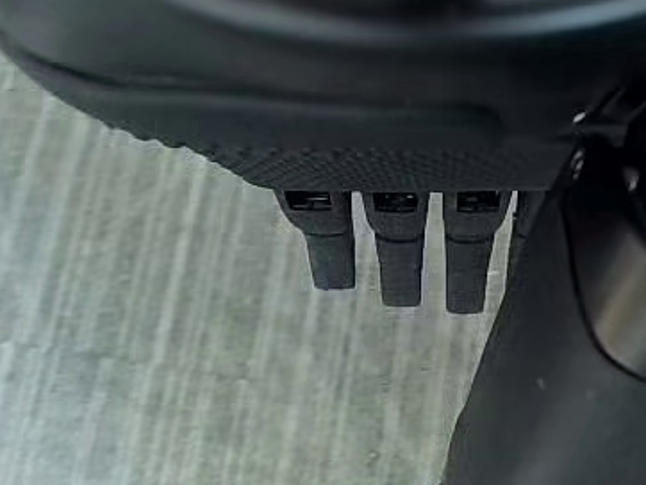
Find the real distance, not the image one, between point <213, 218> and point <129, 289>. Going straight from point <213, 218> to point <129, 289> covers 4.7 in.
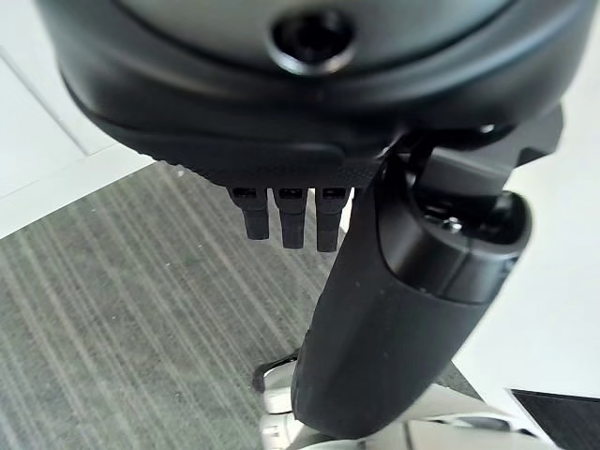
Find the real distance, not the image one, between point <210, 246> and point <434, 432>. Going straight from point <210, 246> to point <434, 432> covers 22.5 in.
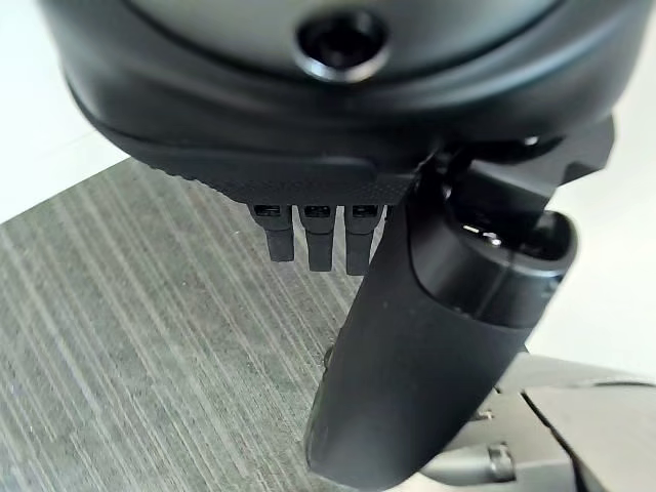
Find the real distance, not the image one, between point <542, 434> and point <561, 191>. Going straight from point <542, 434> to point <561, 191> covers 14.8 in.
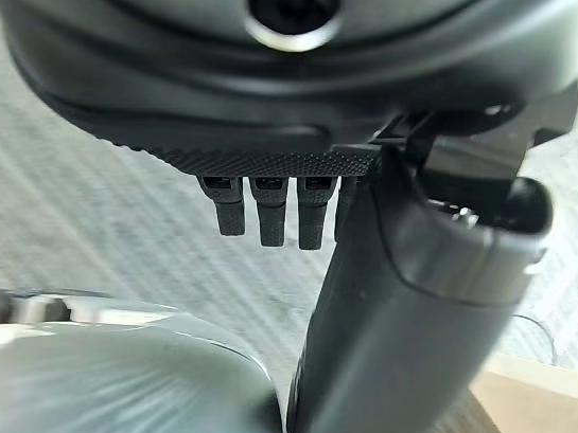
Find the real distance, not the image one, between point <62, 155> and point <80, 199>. Going straight from point <62, 155> to point <80, 199> covers 3.0 in.
